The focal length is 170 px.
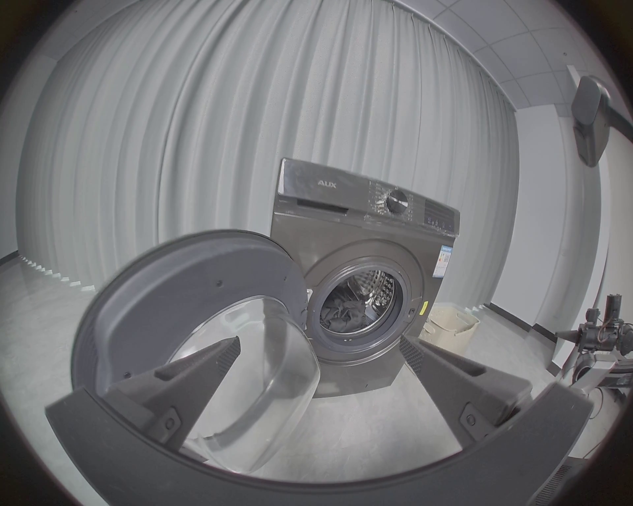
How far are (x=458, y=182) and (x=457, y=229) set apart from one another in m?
0.978

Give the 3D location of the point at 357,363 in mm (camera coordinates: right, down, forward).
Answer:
(152, 410, 557)

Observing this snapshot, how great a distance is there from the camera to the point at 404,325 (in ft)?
1.817

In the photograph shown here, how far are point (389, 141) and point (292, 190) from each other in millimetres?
860

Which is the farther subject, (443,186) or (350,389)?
(443,186)

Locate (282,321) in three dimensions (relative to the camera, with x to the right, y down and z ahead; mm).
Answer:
(-55, 110, 261)

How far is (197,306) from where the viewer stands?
143 millimetres

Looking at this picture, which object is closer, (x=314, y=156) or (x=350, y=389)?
(x=350, y=389)

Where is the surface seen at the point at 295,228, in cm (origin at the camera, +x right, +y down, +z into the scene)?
(-4.8, -5.5, 38.9)

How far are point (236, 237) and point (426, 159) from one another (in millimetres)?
1286

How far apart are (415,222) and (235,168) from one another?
80.7 centimetres

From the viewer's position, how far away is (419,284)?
0.513 metres

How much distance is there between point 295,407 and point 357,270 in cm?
35.3

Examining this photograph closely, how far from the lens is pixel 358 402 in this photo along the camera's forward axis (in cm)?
58.6

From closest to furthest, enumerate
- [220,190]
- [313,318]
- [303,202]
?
[303,202] → [313,318] → [220,190]

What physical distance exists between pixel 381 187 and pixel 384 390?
2.879 ft

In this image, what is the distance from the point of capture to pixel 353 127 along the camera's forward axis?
80.5 centimetres

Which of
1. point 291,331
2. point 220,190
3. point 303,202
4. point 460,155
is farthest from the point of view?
point 460,155

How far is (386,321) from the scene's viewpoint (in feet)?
1.902

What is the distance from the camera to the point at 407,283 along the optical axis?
50.3cm

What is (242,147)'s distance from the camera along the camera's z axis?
0.725 metres

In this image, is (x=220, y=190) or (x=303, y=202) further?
(x=220, y=190)

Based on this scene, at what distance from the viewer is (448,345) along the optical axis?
662 millimetres
